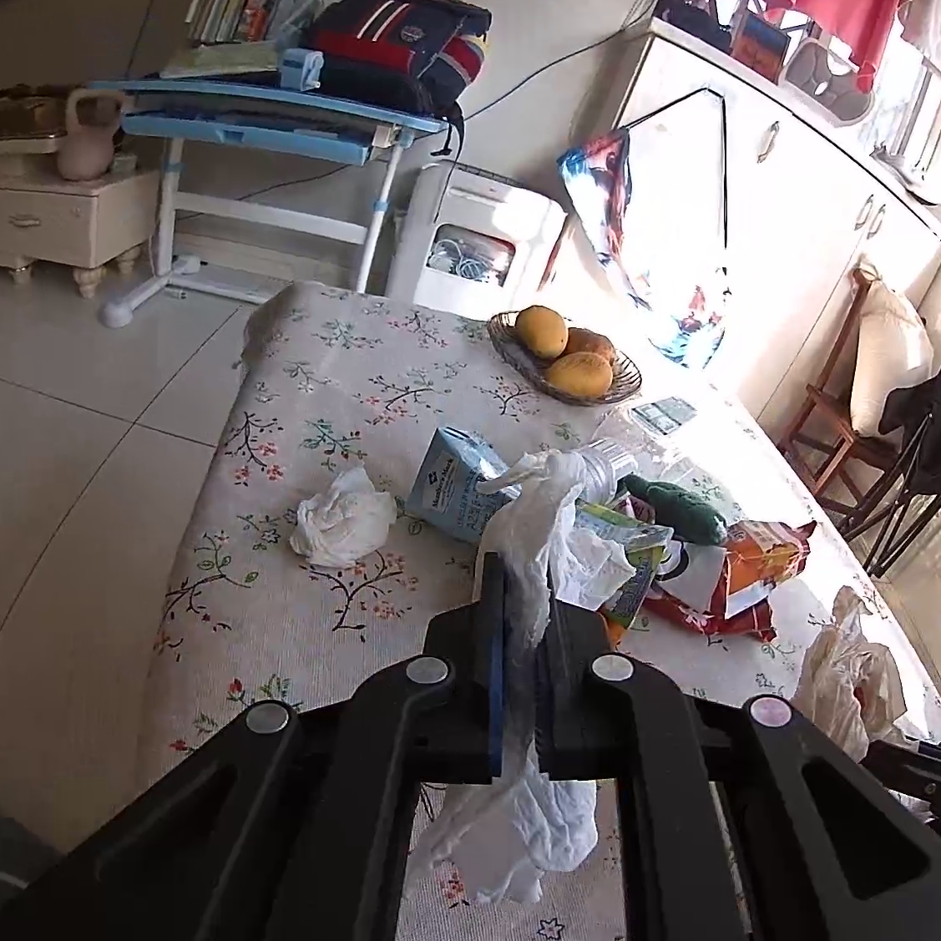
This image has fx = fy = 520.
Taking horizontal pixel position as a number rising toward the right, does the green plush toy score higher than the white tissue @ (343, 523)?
yes
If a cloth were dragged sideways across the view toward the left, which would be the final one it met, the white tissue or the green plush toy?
the white tissue
